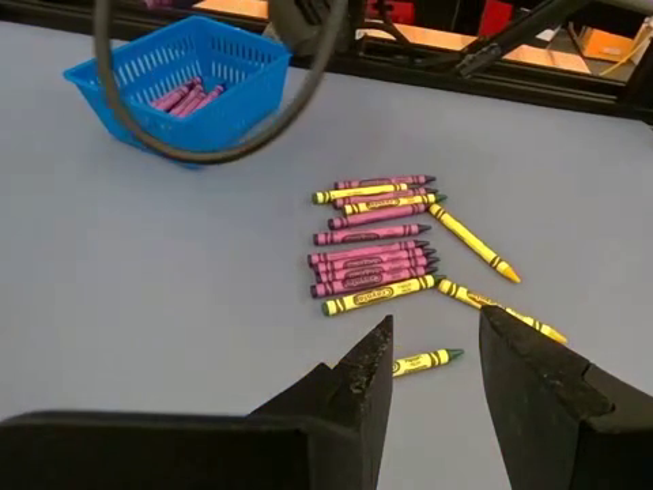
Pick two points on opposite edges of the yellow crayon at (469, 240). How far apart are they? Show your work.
Real size ≈ 9.2 cm
Edge pixels: (430, 206), (519, 282)
Apparent size = √((519 − 430)² + (282 − 206)²) = 117 px
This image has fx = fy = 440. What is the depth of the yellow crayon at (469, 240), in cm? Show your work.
Depth = focal length × real size ÷ apparent size = 440 × 9.2 ÷ 117 = 34.6 cm
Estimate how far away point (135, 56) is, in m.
0.37
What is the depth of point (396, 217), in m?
0.35
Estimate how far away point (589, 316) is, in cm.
31.4
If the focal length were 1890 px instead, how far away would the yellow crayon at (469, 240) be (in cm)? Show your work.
Depth = focal length × real size ÷ apparent size = 1890 × 9.2 ÷ 117 = 148.6 cm
